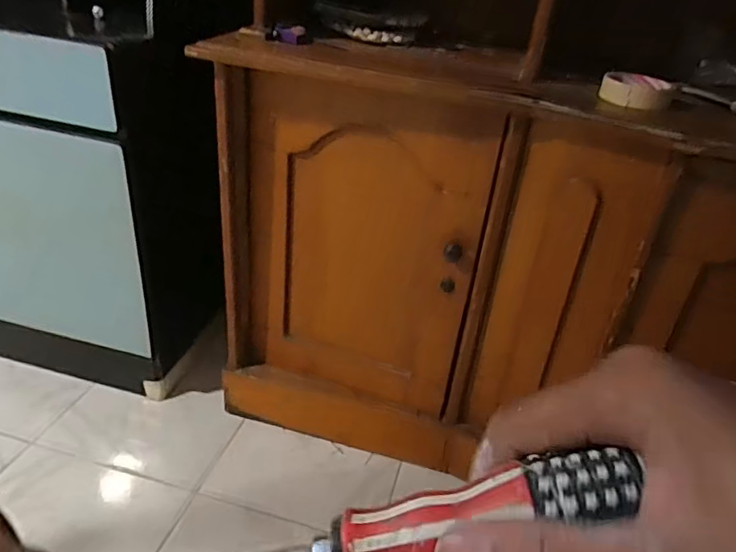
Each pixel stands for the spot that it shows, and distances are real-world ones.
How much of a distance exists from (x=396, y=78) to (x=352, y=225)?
25.7 cm

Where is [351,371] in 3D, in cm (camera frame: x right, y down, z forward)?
(-2.7, 16.5, 97.8)

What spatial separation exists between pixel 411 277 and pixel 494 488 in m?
0.676

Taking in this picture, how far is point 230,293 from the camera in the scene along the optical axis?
0.958 meters

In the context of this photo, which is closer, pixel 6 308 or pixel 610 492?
pixel 610 492

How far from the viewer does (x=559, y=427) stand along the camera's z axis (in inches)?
7.10

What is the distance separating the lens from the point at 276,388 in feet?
3.385

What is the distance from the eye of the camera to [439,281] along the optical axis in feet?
2.717

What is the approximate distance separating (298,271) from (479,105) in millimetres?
408

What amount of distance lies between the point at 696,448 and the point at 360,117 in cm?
68.6

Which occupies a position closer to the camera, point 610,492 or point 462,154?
point 610,492

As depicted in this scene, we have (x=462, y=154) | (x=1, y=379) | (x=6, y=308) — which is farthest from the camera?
(x=6, y=308)

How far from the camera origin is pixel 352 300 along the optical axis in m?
0.922

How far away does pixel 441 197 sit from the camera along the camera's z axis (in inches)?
30.87

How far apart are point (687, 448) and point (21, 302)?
4.450 feet

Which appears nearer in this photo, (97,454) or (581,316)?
(581,316)

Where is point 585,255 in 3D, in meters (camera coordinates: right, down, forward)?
(0.283, -0.027, 0.718)

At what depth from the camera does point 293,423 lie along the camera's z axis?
3.447ft

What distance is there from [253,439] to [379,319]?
13.55 inches

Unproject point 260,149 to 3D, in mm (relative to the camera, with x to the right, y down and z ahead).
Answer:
(-160, -189, 848)

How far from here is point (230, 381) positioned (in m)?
1.033

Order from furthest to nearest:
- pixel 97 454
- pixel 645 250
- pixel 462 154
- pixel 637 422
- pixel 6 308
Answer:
pixel 6 308 → pixel 97 454 → pixel 462 154 → pixel 645 250 → pixel 637 422

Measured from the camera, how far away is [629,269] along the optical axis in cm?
69.4
